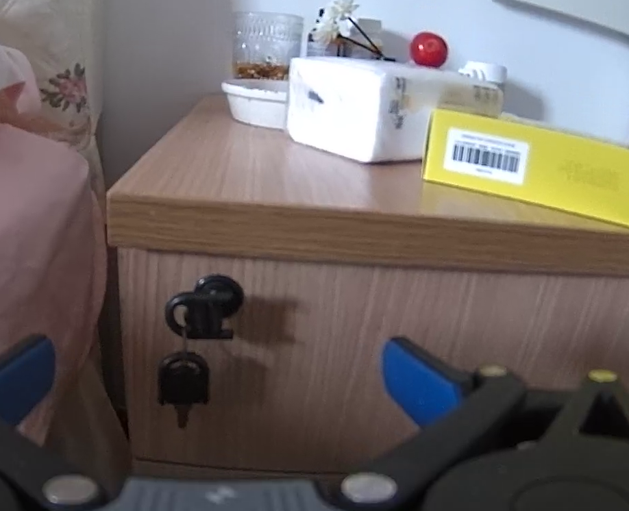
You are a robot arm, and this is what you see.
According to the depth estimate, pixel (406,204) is 231 millimeters from the camera.
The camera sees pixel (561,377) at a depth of 278 millimeters.
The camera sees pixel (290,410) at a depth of 266 millimeters.
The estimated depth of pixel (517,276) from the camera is 244 millimeters.
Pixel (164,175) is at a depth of 233 millimeters.
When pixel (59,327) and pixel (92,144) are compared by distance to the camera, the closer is pixel (59,327).
